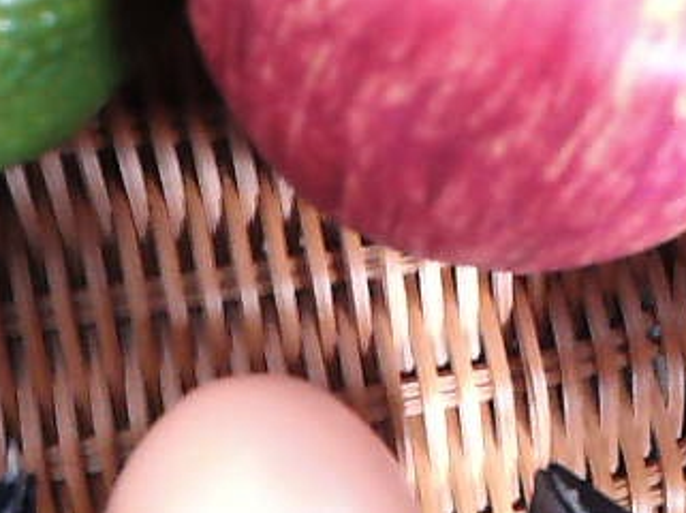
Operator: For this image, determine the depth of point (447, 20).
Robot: 7.0 centimetres
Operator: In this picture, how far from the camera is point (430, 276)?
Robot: 13.9 centimetres
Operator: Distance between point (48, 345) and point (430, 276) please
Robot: 5.6 centimetres
